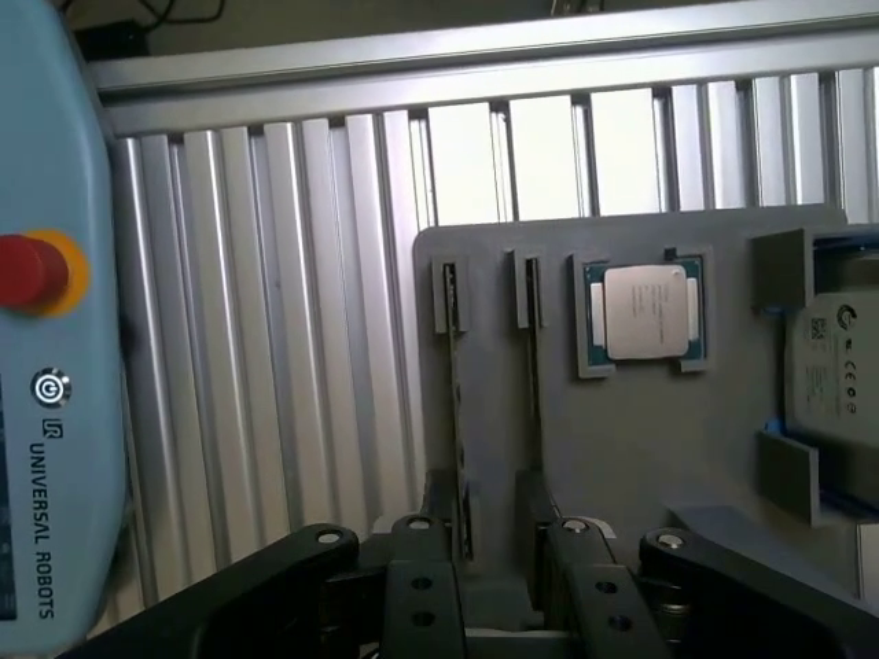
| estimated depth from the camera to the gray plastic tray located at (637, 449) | 0.261 meters |
